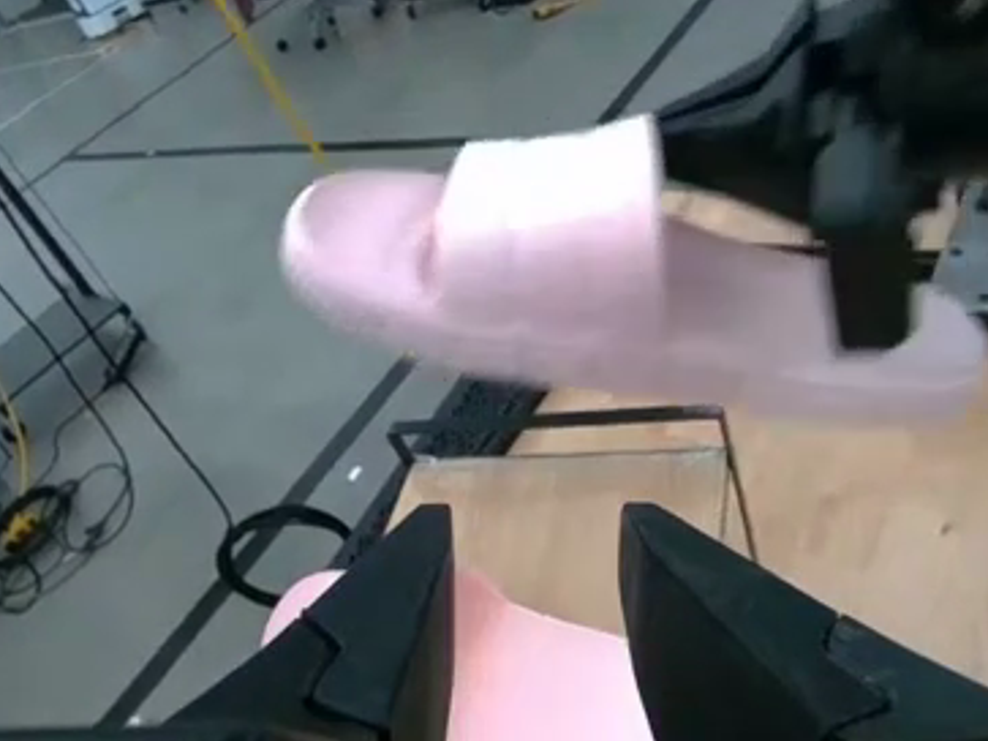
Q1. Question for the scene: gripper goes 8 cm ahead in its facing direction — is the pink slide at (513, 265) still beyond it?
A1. yep

